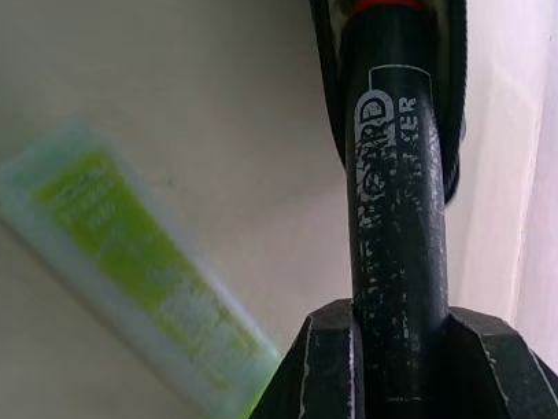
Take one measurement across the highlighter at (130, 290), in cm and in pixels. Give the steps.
True size ≈ 2.4 cm
Edge pixels: (104, 317), (178, 242)
Apparent size = √((178 - 104)² + (317 - 242)²) = 105 px
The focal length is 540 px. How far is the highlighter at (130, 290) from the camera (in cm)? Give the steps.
Depth = focal length × true size / apparent size = 540 × 2.4 / 105 = 12.3 cm
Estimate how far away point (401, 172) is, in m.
0.095
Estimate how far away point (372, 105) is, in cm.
10.1
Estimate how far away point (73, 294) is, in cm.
11.8
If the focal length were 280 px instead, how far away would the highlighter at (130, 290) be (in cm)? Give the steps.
Depth = focal length × true size / apparent size = 280 × 2.4 / 105 = 6.4 cm
